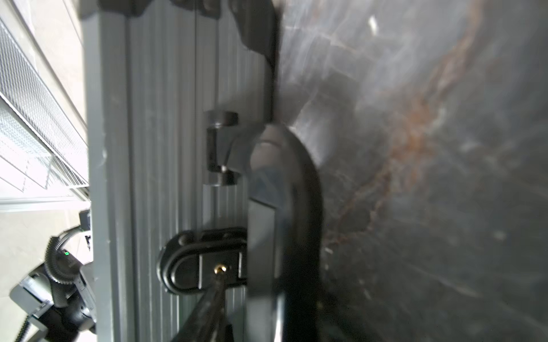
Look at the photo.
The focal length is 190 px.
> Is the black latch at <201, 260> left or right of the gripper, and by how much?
Left: 3.4 cm.
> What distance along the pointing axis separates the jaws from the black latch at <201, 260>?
0.6 cm.
